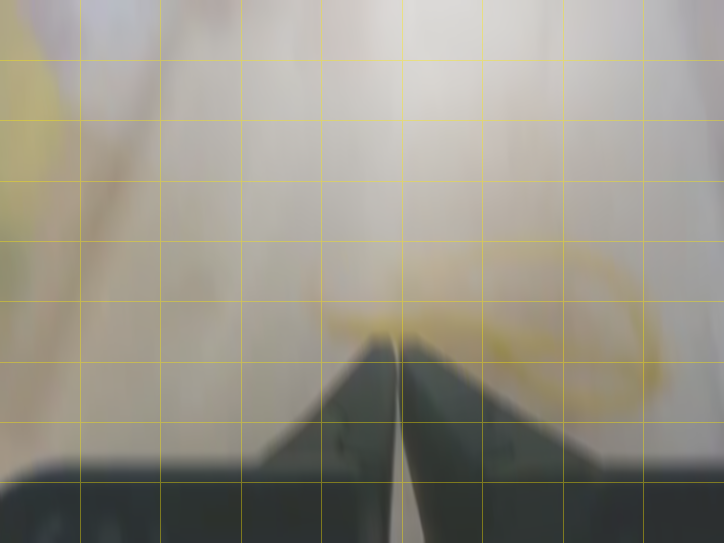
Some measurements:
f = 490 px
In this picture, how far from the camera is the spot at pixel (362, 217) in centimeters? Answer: About 14.4 centimeters
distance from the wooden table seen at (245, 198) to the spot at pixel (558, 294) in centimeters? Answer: About 9.4 centimeters
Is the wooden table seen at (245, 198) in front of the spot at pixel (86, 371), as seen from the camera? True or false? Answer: False
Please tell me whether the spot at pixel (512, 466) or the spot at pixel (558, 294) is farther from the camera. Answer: The spot at pixel (558, 294)
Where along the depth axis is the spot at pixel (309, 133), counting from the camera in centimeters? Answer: About 15.9 centimeters
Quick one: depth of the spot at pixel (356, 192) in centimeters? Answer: About 14.8 centimeters
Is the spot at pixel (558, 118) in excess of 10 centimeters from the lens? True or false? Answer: True
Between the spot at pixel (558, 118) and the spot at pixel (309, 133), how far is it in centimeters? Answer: About 8.1 centimeters
